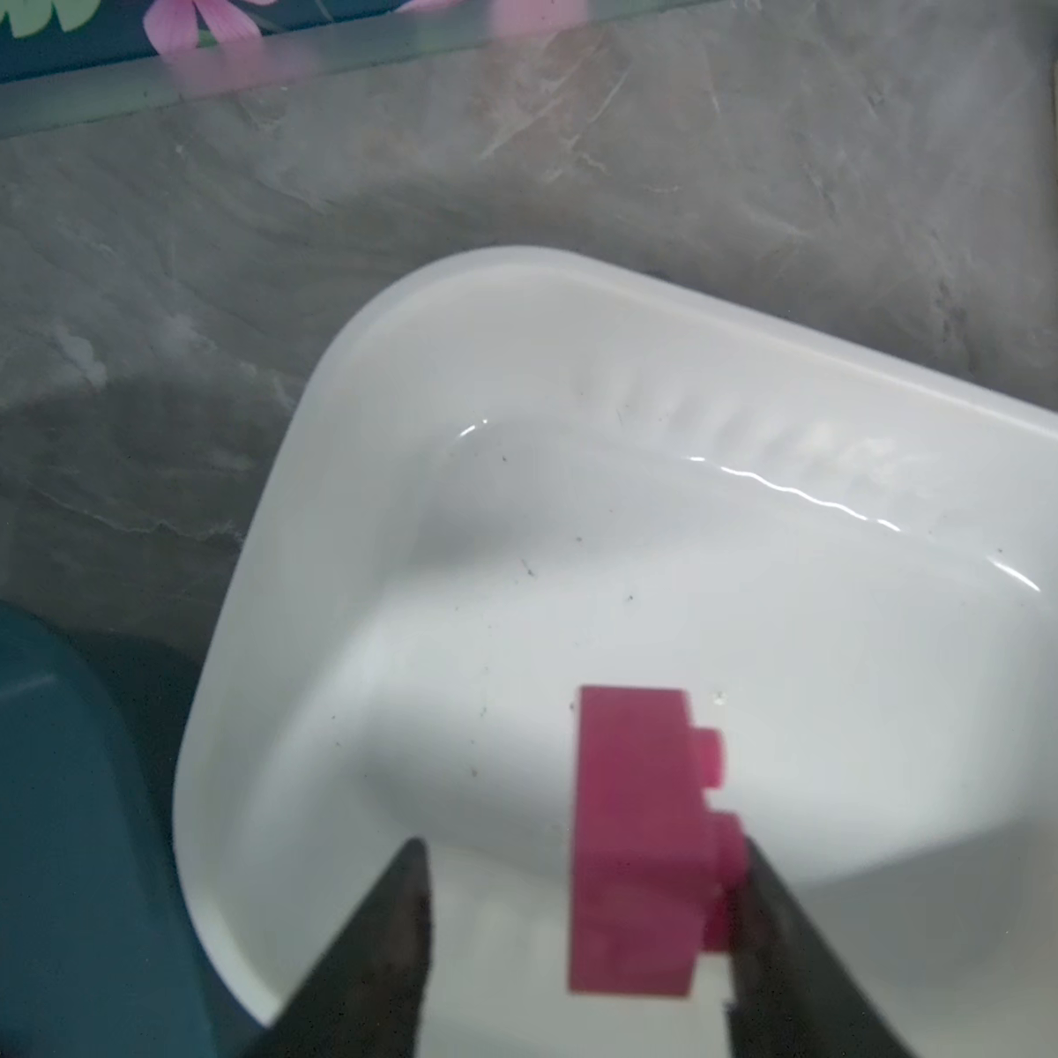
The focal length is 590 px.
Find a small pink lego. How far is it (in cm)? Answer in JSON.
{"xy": [659, 853], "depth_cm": 7.4}
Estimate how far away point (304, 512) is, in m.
0.144
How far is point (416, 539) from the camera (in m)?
0.187
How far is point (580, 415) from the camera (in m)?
0.192
